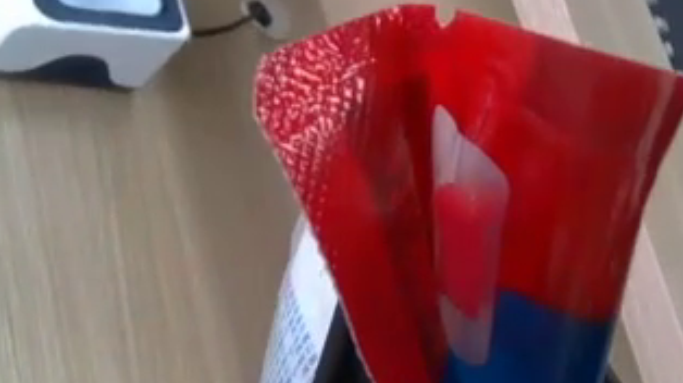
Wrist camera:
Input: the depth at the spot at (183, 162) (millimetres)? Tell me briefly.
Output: Looks like 502 millimetres.
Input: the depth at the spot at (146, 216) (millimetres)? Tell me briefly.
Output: Looks like 458 millimetres.
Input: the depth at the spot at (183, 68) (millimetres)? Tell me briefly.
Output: Looks like 541 millimetres.
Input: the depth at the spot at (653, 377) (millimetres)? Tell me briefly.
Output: Looks like 311 millimetres.
